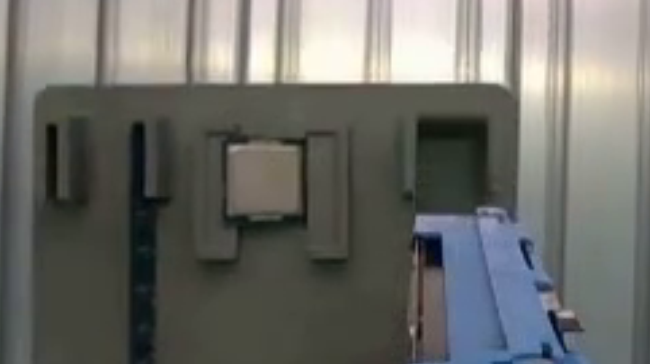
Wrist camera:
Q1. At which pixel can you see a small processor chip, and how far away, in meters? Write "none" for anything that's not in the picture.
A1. (265, 176), 0.454 m

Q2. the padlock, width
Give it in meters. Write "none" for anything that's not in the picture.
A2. none

